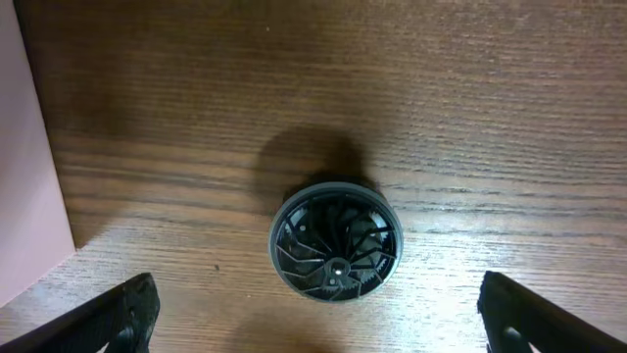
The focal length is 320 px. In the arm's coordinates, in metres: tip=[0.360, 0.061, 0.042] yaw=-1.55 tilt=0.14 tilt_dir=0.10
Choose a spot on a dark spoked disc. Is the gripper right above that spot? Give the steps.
Dark spoked disc: pixel (336, 243)
Spot straight below the gripper: (311, 247)
Offset right in the image ≈ 0.009 m
Offset up in the image ≈ 0.002 m
Image right, in the arm's axes = (cos(yaw), sin(yaw)) = (cos(-1.55), sin(-1.55)) = (0.021, -1.000)
Image up, in the arm's axes = (-sin(yaw), cos(yaw)) = (1.000, 0.021)
Move = offset right · image right + offset up · image up = 0.009 · (0.021, -1.000) + 0.002 · (1.000, 0.021) = (0.002, -0.009) m
Target = tip + move = (0.360, 0.061) + (0.002, -0.009) = (0.362, 0.052) m
Length of the move = √(0.002² + (-0.009)²) = 0.009 m
Lined up (within 0.02 m)? 0.009 < 0.02, so yes
